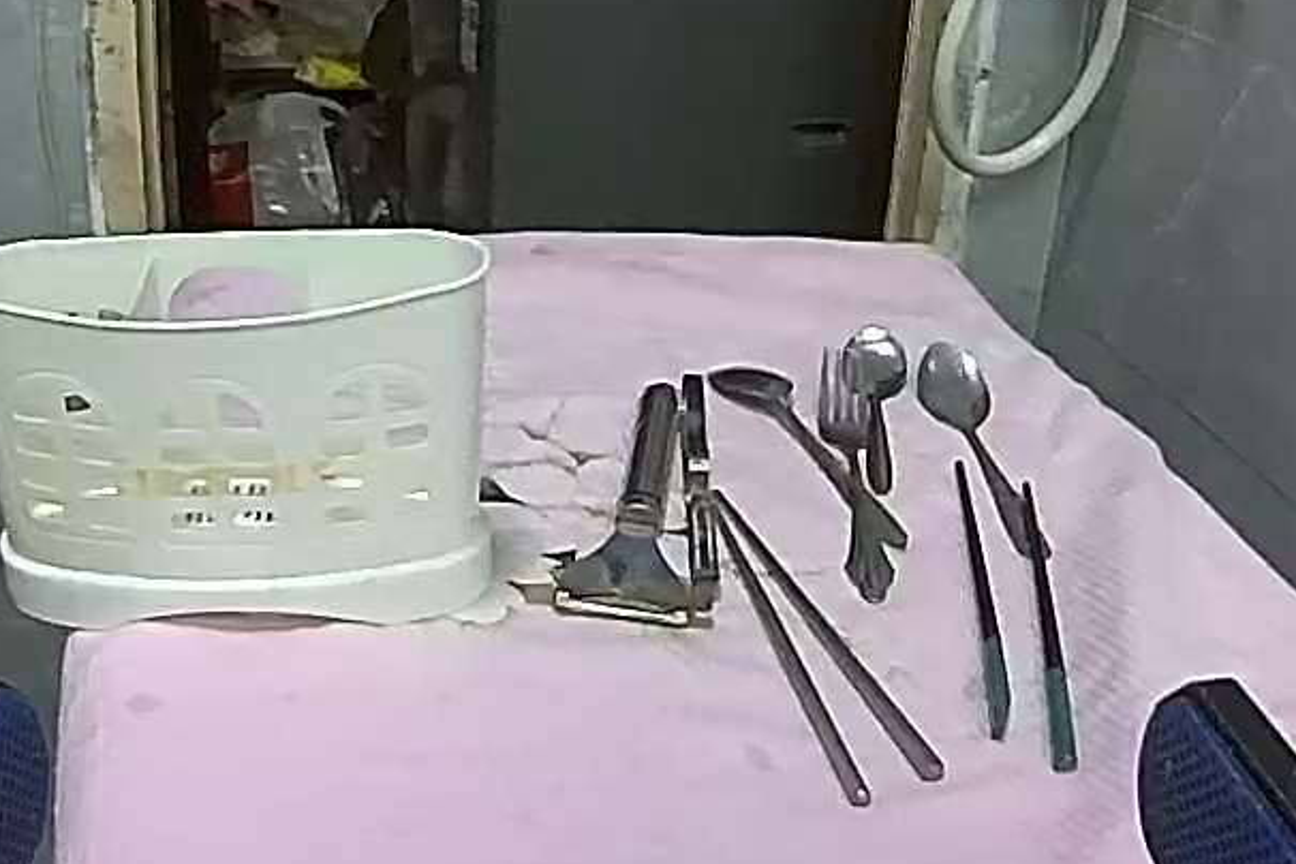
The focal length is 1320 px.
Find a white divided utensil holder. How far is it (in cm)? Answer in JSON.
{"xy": [300, 460], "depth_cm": 42.6}
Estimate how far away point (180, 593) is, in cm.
43.9
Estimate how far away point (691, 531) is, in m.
0.522
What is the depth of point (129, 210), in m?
1.023
